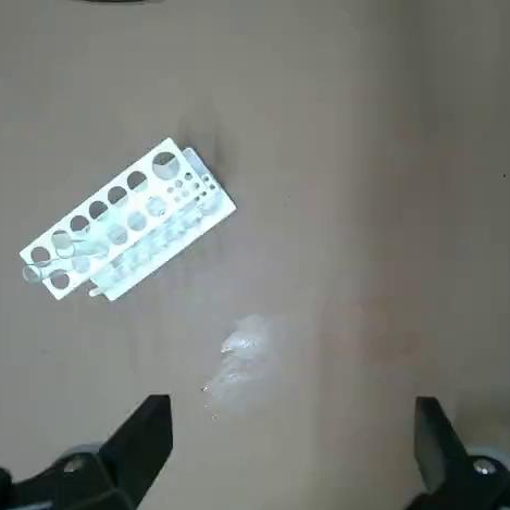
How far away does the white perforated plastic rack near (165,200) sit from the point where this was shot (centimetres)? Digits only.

47.1

